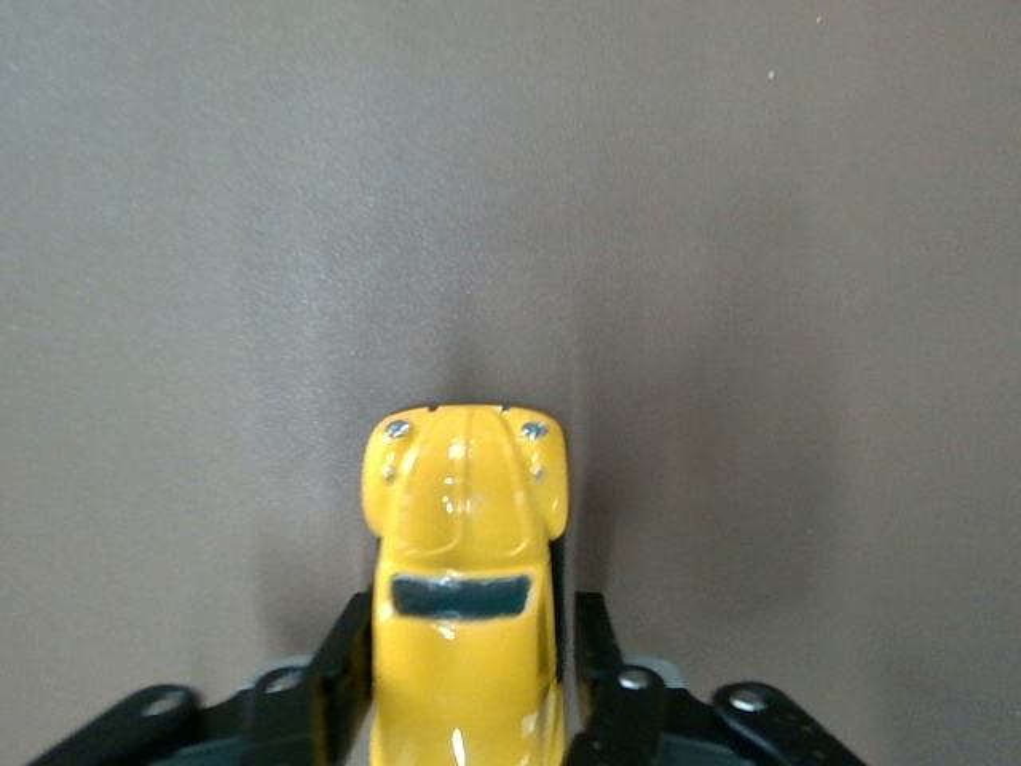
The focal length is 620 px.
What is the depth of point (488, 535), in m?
0.129
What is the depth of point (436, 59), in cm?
15.2
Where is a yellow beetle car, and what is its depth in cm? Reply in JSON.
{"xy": [463, 479], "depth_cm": 13.2}
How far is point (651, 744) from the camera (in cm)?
9.3
